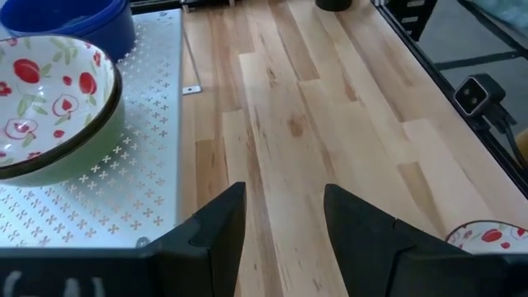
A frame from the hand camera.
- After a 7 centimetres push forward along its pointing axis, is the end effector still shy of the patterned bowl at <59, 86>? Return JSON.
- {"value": true}
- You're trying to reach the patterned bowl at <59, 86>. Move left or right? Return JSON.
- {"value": "left"}
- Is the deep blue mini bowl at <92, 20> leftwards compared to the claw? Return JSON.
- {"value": true}
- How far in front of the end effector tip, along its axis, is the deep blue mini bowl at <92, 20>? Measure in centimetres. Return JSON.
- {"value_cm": 18.3}
